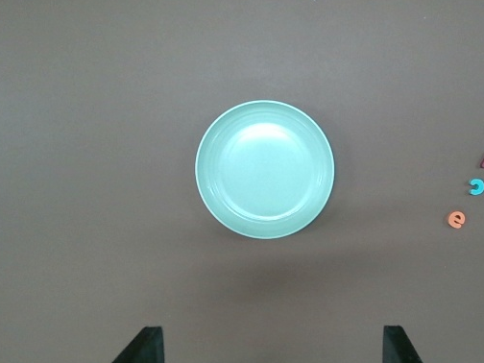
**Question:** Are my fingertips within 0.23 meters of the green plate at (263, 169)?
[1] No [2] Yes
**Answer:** 1

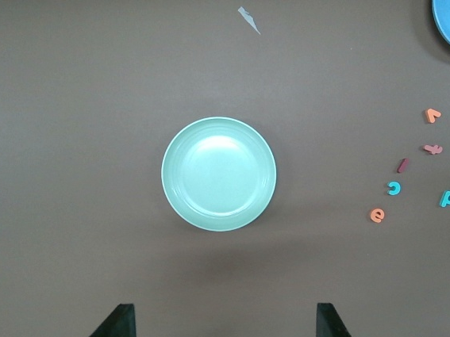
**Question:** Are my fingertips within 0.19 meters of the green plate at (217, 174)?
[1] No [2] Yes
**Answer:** 1

